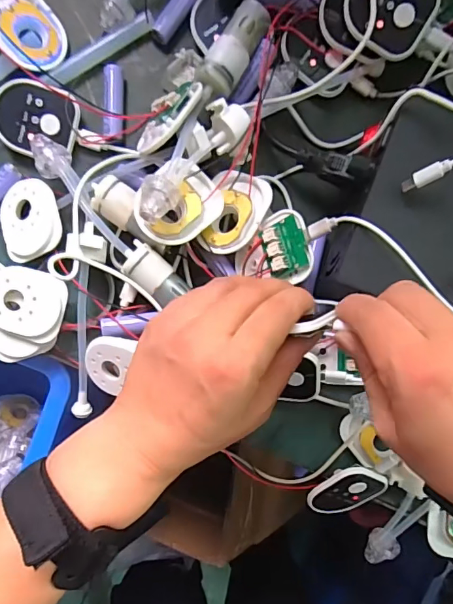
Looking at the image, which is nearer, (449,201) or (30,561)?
(30,561)

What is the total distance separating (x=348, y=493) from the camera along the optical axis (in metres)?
0.336

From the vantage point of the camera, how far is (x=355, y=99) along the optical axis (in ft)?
1.228

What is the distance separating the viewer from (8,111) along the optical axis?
352mm

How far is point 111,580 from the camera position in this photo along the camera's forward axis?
39.56 inches

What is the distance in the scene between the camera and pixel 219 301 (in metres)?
0.235

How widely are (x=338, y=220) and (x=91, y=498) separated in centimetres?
21.3

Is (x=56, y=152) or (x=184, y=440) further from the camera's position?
(x=56, y=152)

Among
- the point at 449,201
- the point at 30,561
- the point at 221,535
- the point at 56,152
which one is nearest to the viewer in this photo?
the point at 30,561

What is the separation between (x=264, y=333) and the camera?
0.697ft

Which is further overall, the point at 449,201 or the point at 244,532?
the point at 244,532

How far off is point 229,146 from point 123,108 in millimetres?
93

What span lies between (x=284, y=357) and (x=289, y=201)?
0.546 ft

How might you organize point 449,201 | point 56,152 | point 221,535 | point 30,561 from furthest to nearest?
point 221,535
point 56,152
point 449,201
point 30,561

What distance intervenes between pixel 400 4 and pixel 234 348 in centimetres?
27.3

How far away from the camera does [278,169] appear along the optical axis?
0.372 metres

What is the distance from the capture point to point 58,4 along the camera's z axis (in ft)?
1.247

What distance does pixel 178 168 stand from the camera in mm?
319

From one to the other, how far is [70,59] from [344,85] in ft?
0.650

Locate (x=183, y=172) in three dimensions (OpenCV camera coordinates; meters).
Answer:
(-0.028, -0.082, 0.321)

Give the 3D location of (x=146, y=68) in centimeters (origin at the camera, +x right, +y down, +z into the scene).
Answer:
(-5.9, -17.0, 37.5)

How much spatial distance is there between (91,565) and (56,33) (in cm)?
35.5

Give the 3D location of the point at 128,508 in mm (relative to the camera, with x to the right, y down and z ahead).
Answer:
(-48, 102, 219)
